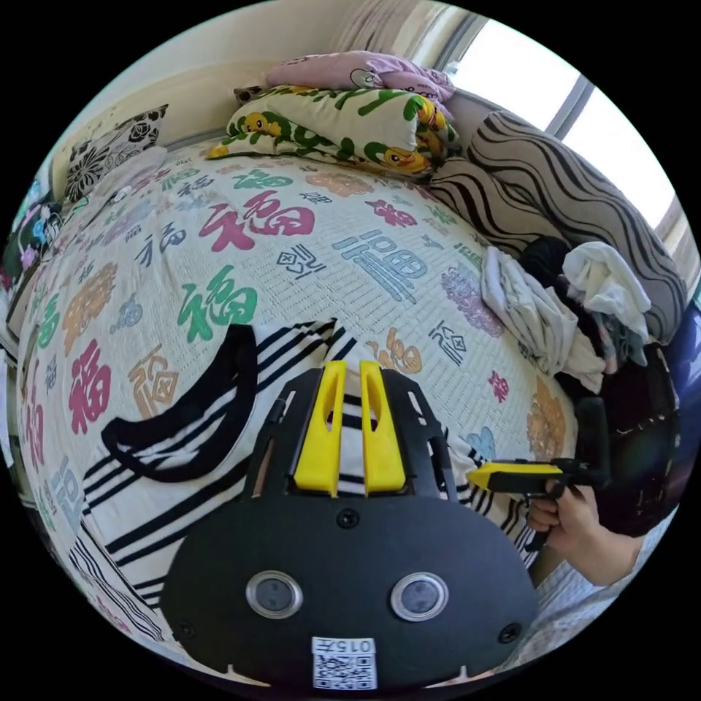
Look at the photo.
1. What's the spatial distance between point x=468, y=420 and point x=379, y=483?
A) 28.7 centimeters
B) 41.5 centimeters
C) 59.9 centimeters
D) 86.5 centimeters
A
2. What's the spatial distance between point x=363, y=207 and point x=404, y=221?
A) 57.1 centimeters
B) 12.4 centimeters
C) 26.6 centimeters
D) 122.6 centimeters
B
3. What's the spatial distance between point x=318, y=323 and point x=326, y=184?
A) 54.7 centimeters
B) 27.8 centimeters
A
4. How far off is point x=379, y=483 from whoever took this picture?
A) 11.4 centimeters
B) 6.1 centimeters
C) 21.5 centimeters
B
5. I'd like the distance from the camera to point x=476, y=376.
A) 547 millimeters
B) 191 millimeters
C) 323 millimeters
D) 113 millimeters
C
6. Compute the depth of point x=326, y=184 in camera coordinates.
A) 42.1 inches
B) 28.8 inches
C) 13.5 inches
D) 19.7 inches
D
